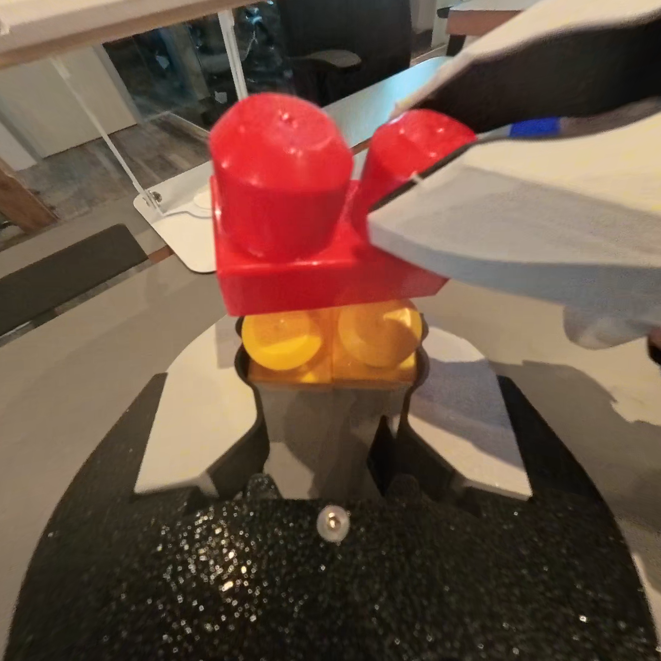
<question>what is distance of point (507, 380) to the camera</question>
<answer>Looks like 8.6 cm.</answer>
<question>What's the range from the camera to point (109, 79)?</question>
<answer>Looks like 248.7 cm.</answer>
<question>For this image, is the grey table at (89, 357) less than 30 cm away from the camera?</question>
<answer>Yep.</answer>
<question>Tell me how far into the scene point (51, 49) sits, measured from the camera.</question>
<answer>I'd say 18.6 cm.</answer>
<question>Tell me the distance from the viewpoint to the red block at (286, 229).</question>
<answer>About 5.5 cm from the camera.</answer>
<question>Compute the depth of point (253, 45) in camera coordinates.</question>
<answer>About 224.1 cm from the camera.</answer>
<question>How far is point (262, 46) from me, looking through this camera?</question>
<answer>Maybe 237.2 cm.</answer>
